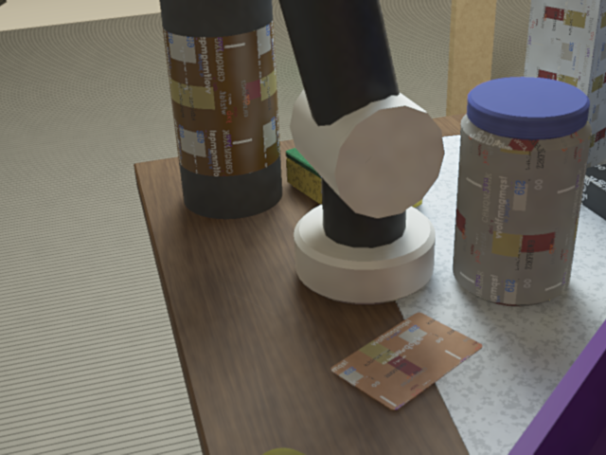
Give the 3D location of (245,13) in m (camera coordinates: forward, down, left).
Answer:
(0.619, -0.159, 0.043)

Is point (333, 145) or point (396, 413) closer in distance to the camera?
point (396, 413)

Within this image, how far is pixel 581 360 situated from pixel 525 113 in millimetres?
170

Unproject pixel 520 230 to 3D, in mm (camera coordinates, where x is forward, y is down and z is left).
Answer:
(534, 2, -139)

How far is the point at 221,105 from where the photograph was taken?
646mm

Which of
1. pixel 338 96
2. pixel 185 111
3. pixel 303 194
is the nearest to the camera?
pixel 338 96

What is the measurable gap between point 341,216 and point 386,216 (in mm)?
31

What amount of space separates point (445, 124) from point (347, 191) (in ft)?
1.155

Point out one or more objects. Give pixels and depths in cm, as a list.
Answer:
- jar [520,189]: 52.0 cm
- card [406,360]: 52.3 cm

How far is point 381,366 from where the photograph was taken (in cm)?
51.9

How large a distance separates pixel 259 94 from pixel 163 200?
14.2cm

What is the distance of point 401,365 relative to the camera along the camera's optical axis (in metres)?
0.519

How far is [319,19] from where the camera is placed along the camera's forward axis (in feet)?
1.610

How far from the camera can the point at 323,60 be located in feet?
1.663

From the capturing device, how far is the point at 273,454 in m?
0.406

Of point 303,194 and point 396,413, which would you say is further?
point 303,194

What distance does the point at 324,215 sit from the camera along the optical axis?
1.936 ft

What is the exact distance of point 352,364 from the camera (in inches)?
20.51
